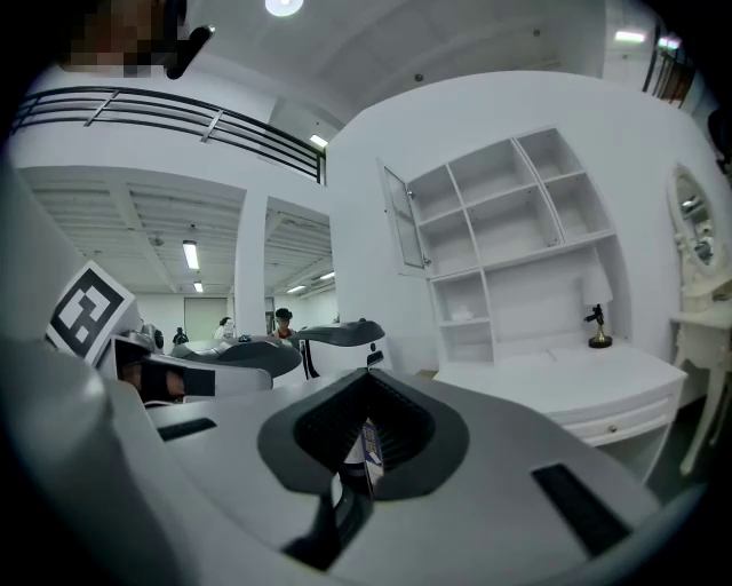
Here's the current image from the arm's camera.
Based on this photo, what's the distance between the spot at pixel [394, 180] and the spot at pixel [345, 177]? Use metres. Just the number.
1.73
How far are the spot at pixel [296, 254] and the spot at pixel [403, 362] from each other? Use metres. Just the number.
3.99
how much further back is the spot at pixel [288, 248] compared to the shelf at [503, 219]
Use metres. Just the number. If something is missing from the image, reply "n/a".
3.10
